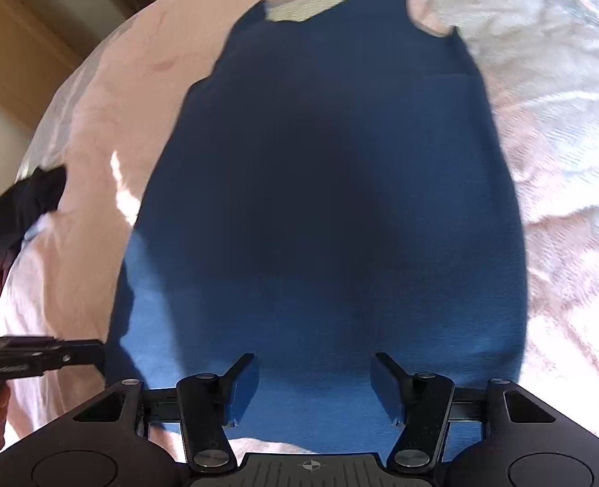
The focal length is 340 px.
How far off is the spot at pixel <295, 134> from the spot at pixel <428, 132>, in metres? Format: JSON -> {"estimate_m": 0.117}
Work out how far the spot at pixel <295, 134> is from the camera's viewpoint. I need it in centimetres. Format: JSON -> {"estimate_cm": 29.8}
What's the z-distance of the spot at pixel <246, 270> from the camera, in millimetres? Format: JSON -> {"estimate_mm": 260}
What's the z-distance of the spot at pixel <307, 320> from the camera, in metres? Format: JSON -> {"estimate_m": 0.226}
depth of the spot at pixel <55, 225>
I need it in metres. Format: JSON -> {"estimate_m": 0.468}
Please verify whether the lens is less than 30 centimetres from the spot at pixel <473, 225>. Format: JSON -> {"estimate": true}
